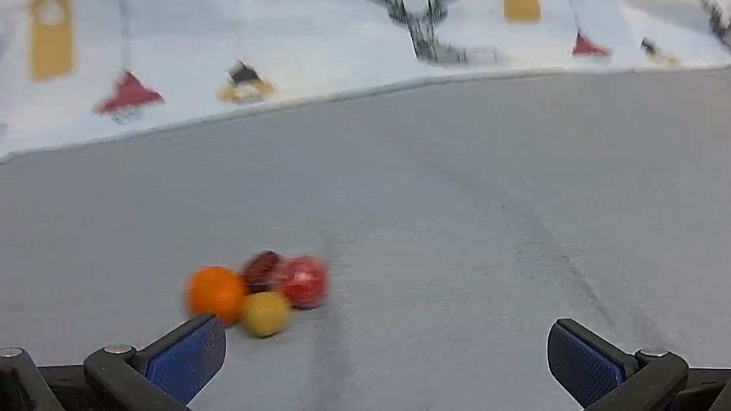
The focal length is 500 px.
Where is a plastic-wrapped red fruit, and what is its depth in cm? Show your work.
Pixel: (300, 278)
Edge pixels: (298, 257), (305, 308)
Size in the image = sqrt((305 - 298)^2 + (308 - 257)^2) = 51 px
Actual size: about 3.1 cm
Distance = focal length * actual size / size in the image = 500 * 3.1 / 51 = 30.4 cm
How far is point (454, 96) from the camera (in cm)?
51.8
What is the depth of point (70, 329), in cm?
26.4
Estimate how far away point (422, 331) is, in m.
0.283
